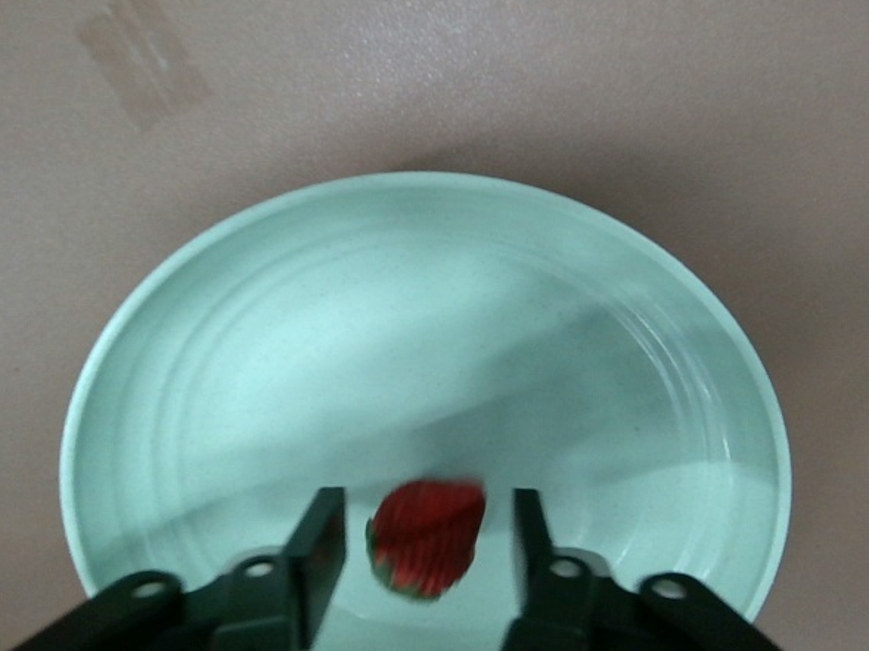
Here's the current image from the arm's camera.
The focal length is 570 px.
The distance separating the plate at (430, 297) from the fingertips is 64 mm.
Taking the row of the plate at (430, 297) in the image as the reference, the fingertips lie below it.
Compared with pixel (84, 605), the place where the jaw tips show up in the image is higher.
